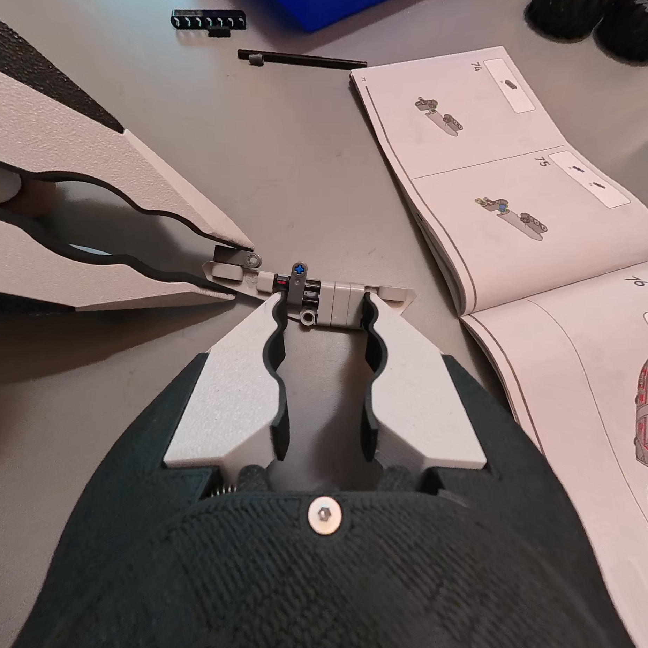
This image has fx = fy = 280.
- Compute the depth of the spot at pixel (552, 4) in camera coordinates. Use centimeters. Just the number.
= 20.9
- What's the spatial distance between the spot at pixel (359, 516) and the spot at pixel (543, 419) in centimeters? Just the number.
= 13.2
- how far apart the spot at pixel (552, 4) and the spot at pixel (53, 535)
Use centimeters. Just the number.
= 45.4
- distance from camera to the spot at pixel (438, 273) in centimeters? Just the number.
= 16.5
- How far into the scene is the spot at pixel (53, 535), counting from the camera in centimeters? Just the number.
= 12.5
- How far apart are the spot at pixel (438, 273) and the spot at pixel (283, 488) in real space, point to point in centimeters? Just the number.
= 14.1
